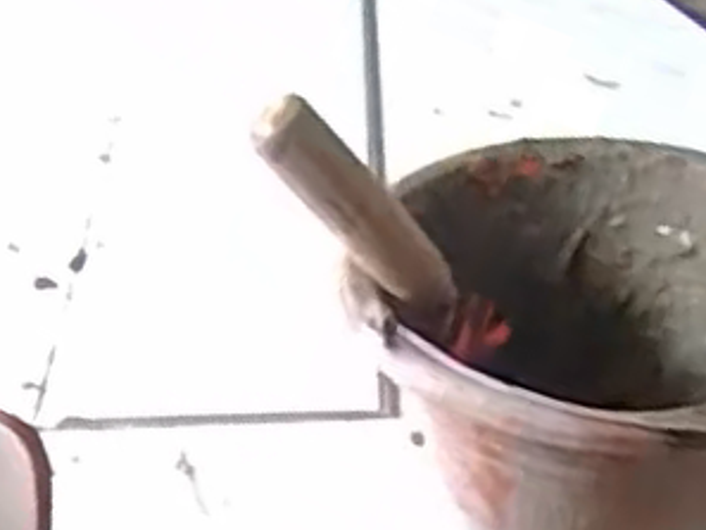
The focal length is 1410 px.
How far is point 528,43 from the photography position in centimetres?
140.8

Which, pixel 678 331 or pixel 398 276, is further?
pixel 678 331

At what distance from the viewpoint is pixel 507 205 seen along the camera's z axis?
0.846 meters

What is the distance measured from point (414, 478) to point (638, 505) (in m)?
0.161

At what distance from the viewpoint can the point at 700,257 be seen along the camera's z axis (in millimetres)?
805

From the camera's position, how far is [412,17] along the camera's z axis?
5.032ft

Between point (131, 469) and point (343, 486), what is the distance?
0.130 meters

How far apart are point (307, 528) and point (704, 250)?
27.7 cm

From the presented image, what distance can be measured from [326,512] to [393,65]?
2.561ft

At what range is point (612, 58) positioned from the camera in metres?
1.351

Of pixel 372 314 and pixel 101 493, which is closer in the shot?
pixel 372 314

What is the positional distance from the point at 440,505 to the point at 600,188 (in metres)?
0.208

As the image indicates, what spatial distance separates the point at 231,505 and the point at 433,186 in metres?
0.218

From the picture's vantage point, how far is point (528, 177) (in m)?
0.840

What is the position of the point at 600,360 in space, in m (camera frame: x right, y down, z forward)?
(0.149, 0.057, 0.843)

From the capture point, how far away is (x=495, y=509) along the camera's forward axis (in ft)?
2.334

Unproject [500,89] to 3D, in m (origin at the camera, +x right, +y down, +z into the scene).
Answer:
(0.139, -0.165, 1.322)

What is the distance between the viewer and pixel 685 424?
600mm

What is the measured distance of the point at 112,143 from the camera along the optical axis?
1235 millimetres

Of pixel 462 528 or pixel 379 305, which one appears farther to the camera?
pixel 462 528

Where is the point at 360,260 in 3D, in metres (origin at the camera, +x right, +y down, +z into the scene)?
(0.004, -0.002, 0.688)
